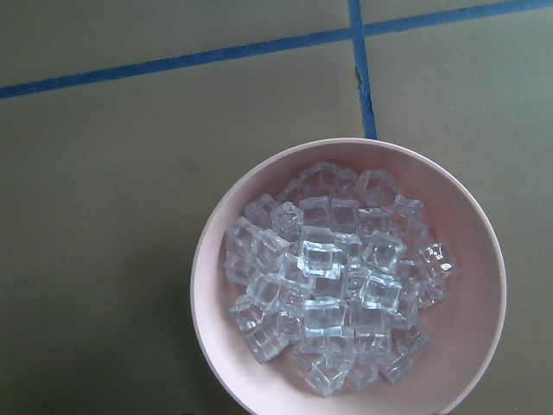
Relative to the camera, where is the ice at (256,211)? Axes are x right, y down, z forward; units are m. -0.016, 0.004, 0.306
